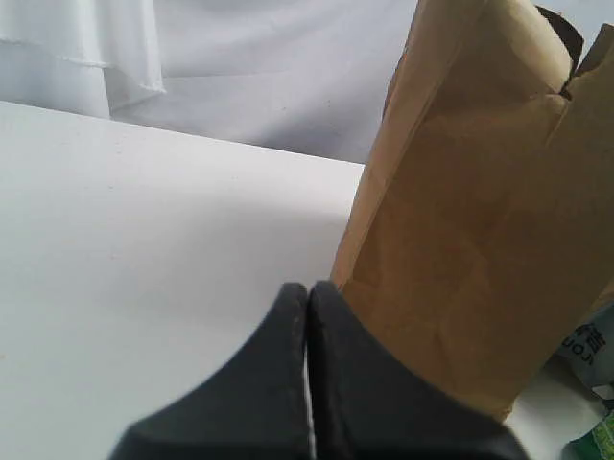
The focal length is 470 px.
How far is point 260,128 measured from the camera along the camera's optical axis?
2.725ft

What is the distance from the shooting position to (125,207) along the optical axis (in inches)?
19.35

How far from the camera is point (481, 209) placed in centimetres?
24.4

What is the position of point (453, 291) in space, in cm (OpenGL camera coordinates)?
(8.4, -4.7, -26.8)

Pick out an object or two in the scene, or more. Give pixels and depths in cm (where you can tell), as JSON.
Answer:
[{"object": "paper bag", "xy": [481, 212], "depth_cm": 24.5}, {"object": "green bag", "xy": [599, 443]}]

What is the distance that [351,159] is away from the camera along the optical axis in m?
0.87

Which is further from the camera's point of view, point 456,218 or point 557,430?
point 557,430

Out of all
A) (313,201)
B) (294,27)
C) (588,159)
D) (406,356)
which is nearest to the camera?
(588,159)

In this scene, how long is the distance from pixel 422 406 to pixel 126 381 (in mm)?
301

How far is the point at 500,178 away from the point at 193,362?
0.24m

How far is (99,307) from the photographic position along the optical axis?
37.0 cm

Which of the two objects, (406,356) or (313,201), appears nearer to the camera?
(406,356)

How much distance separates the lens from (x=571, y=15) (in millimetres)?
749

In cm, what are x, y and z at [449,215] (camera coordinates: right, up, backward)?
(7.7, -0.3, -25.3)

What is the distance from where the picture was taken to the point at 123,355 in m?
0.34

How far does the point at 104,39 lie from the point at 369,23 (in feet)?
1.34

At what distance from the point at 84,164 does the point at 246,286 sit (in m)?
0.28

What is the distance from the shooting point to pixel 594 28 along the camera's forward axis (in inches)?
29.87
